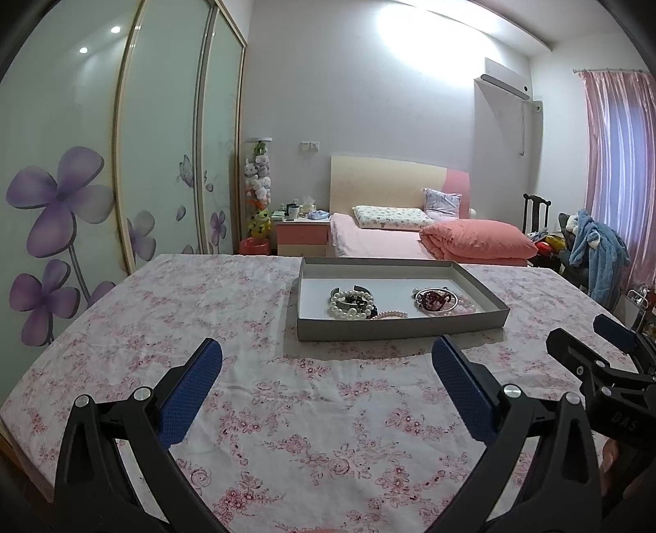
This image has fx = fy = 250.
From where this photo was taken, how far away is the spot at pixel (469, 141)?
Roughly 2.18 meters.
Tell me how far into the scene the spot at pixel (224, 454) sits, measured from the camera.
Roughly 0.15 meters.
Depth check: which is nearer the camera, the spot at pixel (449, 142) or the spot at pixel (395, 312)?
The spot at pixel (395, 312).
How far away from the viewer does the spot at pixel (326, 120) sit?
Roughly 2.09 meters.
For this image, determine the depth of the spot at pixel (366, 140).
Roughly 2.17 meters.
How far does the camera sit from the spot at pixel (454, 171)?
Roughly 2.25 meters.
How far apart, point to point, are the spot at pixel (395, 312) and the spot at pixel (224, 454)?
Roughly 0.30 meters.
